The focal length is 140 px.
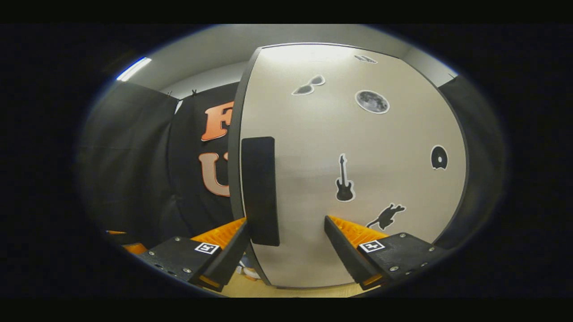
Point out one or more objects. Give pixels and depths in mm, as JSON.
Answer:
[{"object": "white cabinet door", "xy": [357, 179], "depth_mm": 130}]

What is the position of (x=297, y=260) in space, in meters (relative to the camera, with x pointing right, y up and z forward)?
(0.014, -0.136, 0.143)

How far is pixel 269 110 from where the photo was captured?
0.467ft

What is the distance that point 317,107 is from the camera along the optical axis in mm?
134

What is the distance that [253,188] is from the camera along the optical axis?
0.114 metres

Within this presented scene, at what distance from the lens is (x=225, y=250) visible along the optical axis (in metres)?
0.066

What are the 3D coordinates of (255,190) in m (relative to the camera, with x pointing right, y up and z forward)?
(-0.027, -0.018, 0.113)

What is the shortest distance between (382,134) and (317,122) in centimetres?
8.2

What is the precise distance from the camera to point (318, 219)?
0.138 meters

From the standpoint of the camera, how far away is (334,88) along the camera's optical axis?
130mm

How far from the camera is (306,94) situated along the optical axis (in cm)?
13.6

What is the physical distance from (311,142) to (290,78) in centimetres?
11.0

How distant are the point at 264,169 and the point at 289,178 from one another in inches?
1.50

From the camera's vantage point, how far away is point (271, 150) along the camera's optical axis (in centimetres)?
10.9

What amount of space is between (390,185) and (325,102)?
0.443 ft
